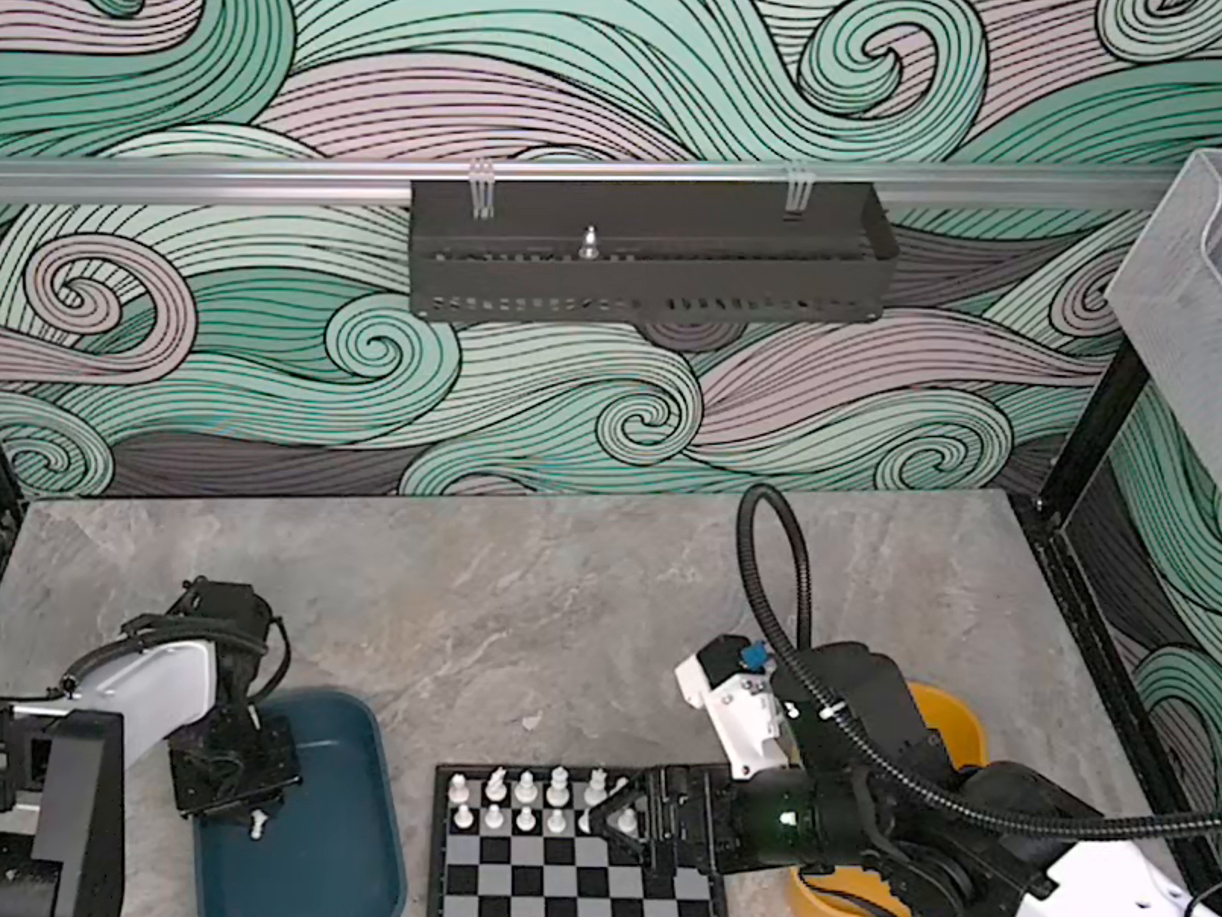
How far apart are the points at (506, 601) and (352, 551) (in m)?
0.184
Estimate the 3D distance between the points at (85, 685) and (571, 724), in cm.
54.3
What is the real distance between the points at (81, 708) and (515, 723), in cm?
55.3
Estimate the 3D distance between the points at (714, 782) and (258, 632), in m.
0.390
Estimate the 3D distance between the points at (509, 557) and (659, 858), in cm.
58.1
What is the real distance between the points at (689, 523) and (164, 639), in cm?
70.2
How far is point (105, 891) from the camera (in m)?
0.554
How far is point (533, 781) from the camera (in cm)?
96.8
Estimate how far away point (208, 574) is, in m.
1.179
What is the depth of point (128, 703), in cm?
61.0
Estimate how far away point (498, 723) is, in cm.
106.0
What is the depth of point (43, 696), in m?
0.585
